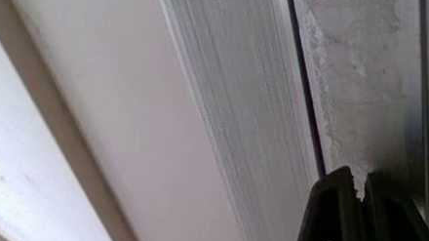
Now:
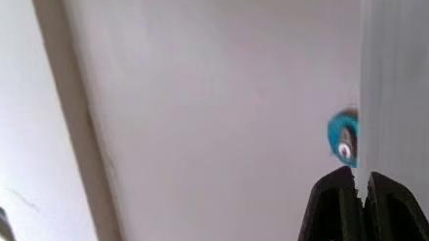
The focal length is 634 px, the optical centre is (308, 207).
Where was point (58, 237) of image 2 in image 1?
[7, 124]
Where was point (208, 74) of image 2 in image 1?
out of view
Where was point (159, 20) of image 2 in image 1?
out of view
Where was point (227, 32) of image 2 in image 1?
out of view
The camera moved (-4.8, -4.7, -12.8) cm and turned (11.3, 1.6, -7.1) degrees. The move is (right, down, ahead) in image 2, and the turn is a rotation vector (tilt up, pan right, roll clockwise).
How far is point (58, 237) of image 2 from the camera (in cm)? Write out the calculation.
Match in image 1: (7, 124)
Lens distortion: small
With the camera's turn undone = (7, 124) rotated by (-11.3, -1.6, 7.1) degrees = (-6, 211)
Shift in x = -6 - 58 = -64 px
Pixels from centre = -6 - 308 = -314 px
Depth = (focal length * move right - pixels from centre * move ahead) / shift = (634 * (-4.8) - (-314) * (-12.8)) / (-64) = (-3043.2 - 4019.2) / (-64) = -7062.4 / (-64) = 110.3 cm
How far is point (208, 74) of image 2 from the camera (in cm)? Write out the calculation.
Match in image 1: out of view, so can't triangulate
Estimated depth: about 62.8 cm
